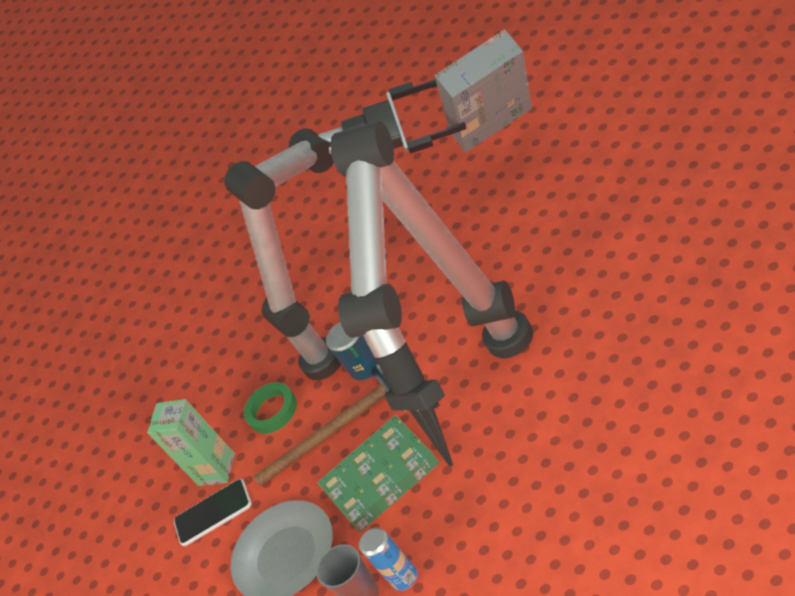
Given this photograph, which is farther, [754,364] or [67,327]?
[67,327]

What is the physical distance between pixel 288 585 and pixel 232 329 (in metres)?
0.703

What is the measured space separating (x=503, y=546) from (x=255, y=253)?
0.725 meters

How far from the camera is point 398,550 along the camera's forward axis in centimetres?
267.0

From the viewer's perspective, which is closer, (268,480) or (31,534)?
(268,480)

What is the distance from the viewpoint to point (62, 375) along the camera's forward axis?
348.3 centimetres

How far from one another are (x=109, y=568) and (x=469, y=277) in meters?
0.937

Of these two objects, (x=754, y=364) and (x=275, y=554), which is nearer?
(x=754, y=364)

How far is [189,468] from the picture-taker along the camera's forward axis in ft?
9.967

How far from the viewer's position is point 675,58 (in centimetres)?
326.8

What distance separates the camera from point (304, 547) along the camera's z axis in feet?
9.409

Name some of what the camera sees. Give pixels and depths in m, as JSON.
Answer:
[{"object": "phone", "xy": [212, 512], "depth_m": 3.017}, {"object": "book", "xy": [378, 473], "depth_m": 2.861}]

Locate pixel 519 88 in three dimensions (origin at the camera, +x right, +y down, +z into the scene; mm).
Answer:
(239, -410, 3047)

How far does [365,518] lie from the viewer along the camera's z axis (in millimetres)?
2827

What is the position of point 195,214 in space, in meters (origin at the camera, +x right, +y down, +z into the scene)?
(-0.474, -0.197, 3.642)

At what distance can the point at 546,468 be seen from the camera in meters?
2.750

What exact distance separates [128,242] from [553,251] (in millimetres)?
1126

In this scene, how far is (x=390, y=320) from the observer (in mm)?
2432
